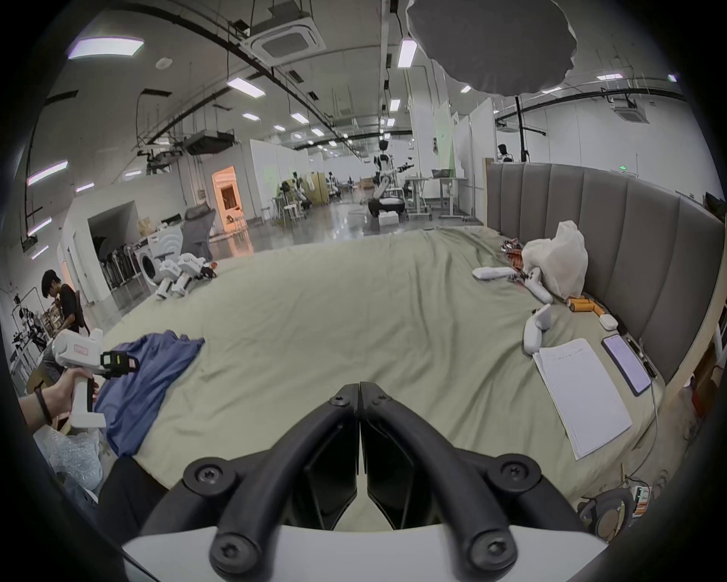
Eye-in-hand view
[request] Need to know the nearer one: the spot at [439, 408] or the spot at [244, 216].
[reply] The nearer one is the spot at [439, 408].
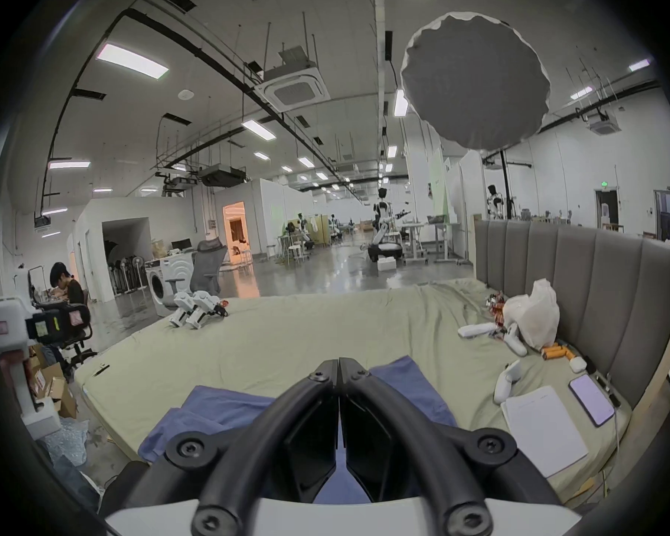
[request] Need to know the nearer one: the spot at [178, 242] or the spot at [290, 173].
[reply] The nearer one is the spot at [178, 242].
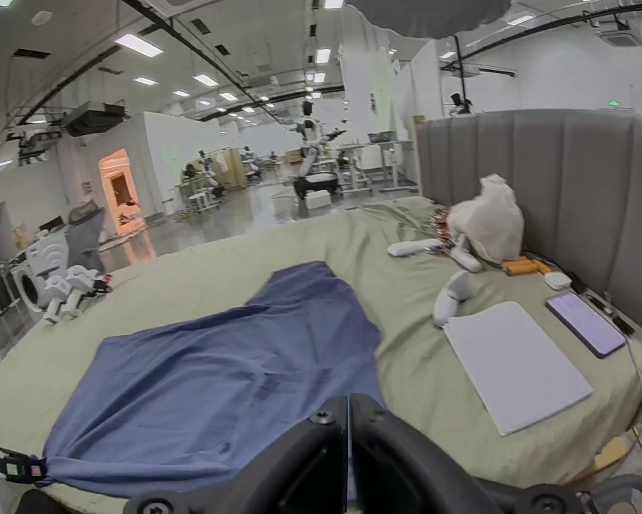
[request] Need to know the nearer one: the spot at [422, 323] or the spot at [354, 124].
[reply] The nearer one is the spot at [422, 323].
